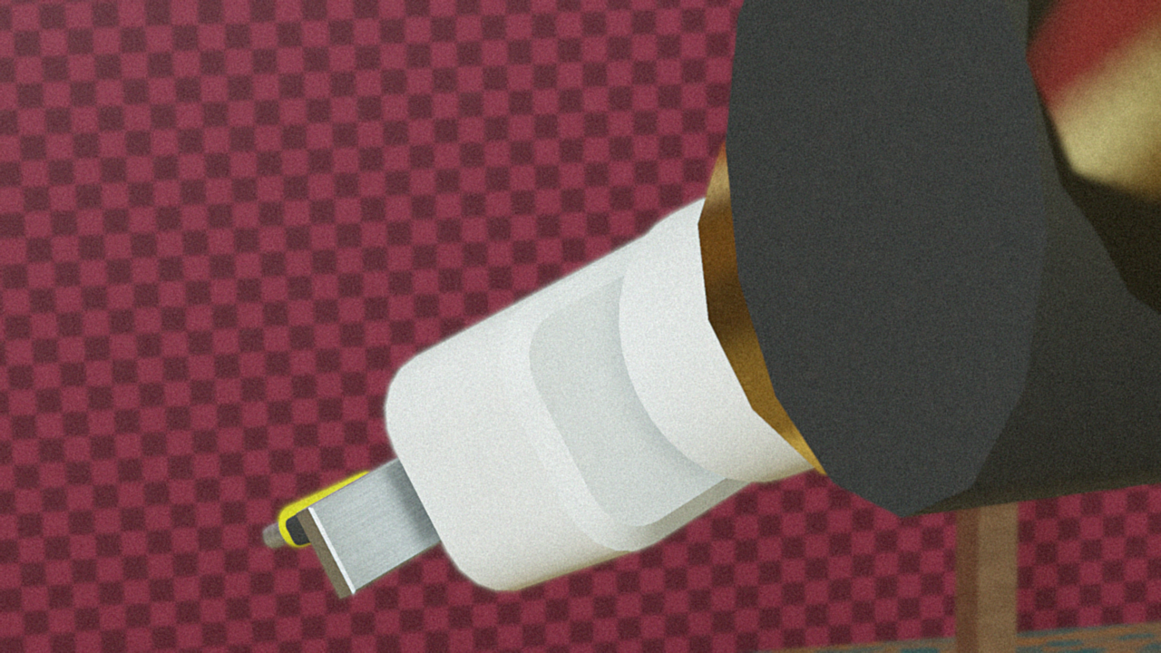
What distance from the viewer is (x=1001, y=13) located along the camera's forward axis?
0.343 meters

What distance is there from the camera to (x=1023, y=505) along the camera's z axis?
4198 mm

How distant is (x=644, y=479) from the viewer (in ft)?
1.540

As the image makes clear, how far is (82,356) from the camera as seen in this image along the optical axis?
390.6 centimetres

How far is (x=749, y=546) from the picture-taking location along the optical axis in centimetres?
413.5

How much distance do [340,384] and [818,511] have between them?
767 millimetres

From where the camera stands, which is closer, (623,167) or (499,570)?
(499,570)

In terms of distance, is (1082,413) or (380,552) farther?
(380,552)

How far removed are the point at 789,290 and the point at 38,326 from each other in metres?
3.573

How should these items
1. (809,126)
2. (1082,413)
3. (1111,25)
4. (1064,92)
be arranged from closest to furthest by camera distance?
(1111,25) < (1064,92) < (1082,413) < (809,126)

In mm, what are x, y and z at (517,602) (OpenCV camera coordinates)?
(-96, 420, 4089)

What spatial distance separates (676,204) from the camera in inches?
157.97

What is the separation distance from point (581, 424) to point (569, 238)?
3.533 metres

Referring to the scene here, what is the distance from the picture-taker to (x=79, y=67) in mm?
3827

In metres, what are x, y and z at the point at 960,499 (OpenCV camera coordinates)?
(0.053, 0.024, 0.372)

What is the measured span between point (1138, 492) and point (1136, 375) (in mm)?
3965

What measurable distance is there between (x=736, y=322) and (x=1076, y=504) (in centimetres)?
386.8

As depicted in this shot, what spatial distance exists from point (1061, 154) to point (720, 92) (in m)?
3.673

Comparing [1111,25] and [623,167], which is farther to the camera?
[623,167]

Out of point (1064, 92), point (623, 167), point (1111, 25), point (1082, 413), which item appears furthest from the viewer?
point (623, 167)

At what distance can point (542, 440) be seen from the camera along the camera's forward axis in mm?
462

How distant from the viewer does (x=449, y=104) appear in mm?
3926

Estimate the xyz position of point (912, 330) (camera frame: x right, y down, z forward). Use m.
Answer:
(0.046, 0.001, 0.373)
